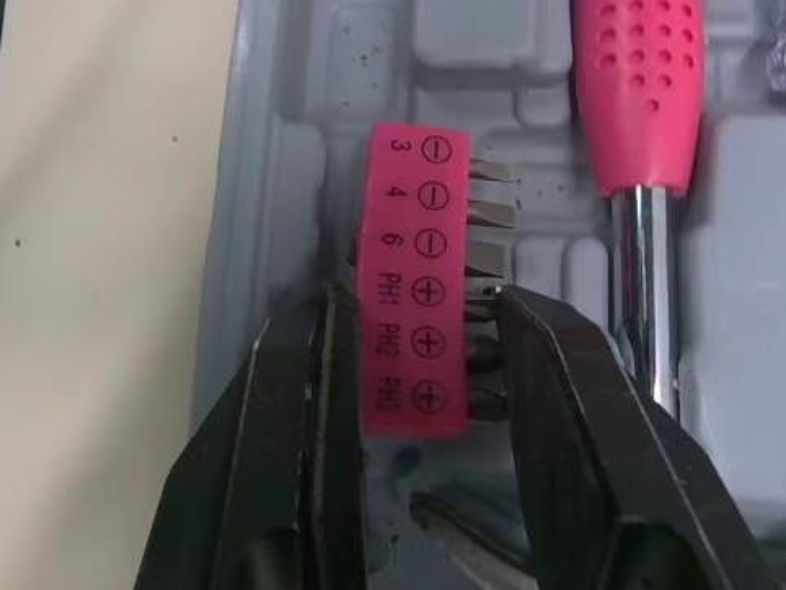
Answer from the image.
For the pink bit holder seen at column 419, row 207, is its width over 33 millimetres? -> nope
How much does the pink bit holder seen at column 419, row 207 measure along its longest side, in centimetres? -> 4.8
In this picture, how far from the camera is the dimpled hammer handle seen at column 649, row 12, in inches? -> 4.1
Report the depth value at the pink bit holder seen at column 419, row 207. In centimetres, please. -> 9.8
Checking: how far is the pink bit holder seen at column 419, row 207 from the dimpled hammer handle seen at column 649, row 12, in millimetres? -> 50
